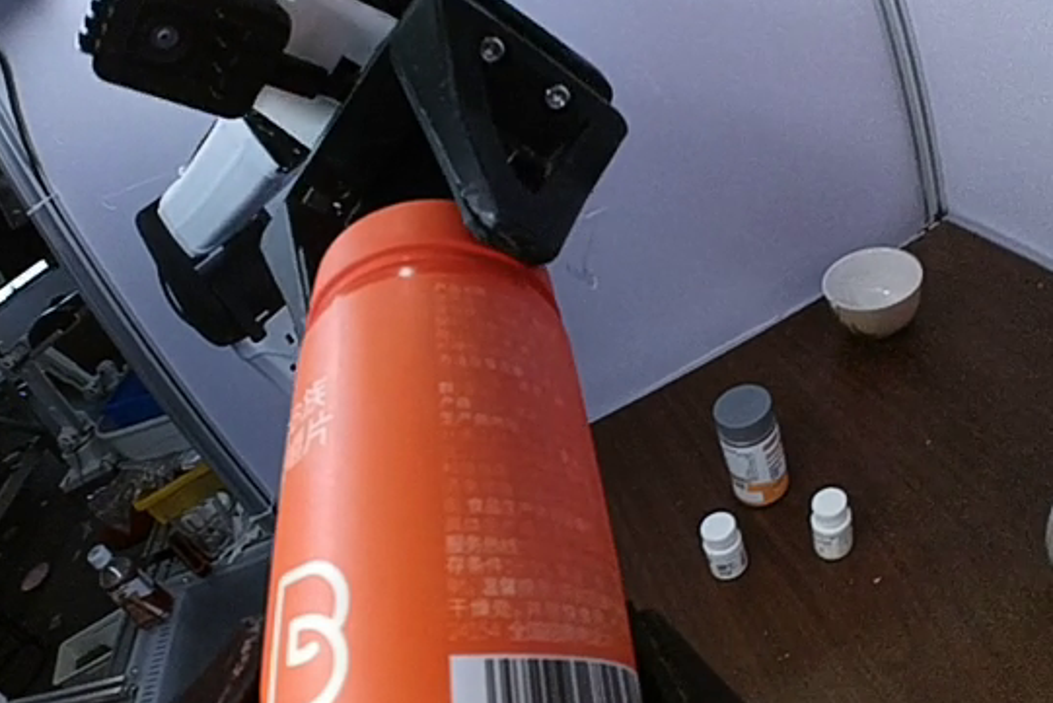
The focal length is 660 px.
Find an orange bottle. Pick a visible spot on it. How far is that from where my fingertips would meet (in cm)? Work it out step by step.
Where the fingertips would meet: at (450, 648), depth ≈ 9.2 cm
Orange bottle: at (444, 626), depth ≈ 6.5 cm
Ahead = object depth - fingertip depth = 6.5 - 9.2 = -2.7 cm
Right of the fingertips ≈ -0.1 cm
Down from the fingertips ≈ -1.9 cm
Total distance = √(ahead² + right² + down²) = √((-2.7)² + (-0.1)² + (-1.9)²) = 3.3 cm
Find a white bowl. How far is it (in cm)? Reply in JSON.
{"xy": [872, 289], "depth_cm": 63.2}
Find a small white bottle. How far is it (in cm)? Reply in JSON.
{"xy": [723, 534], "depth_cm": 46.6}
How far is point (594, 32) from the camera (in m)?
0.652
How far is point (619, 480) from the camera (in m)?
0.655
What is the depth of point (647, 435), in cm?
69.1
